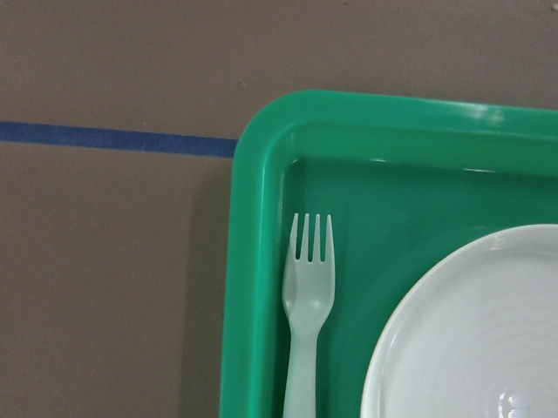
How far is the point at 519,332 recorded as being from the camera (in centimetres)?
20.2

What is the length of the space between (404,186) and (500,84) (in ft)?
0.256

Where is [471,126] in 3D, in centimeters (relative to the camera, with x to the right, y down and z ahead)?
(8.4, -3.7, 17.8)

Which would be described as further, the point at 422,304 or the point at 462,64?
the point at 462,64

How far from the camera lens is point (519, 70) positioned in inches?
8.57

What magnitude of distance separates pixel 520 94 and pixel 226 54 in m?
0.158

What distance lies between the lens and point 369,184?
0.207 m

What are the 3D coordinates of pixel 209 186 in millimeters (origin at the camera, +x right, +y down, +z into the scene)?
(-35, -12, 204)

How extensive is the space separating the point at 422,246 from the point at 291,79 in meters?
0.109

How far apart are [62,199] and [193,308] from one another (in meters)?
0.083

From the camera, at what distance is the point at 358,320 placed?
0.665 ft

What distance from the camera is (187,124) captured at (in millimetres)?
205

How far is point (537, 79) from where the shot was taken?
0.716 ft

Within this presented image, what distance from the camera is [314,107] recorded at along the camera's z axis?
176 mm

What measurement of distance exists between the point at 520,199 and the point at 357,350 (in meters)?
0.116

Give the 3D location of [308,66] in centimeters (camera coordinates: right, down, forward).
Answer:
(1.5, -7.5, 21.0)

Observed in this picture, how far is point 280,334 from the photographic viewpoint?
0.653 feet

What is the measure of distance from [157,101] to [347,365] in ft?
0.534

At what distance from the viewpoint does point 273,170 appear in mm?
189

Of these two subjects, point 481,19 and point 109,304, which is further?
point 481,19
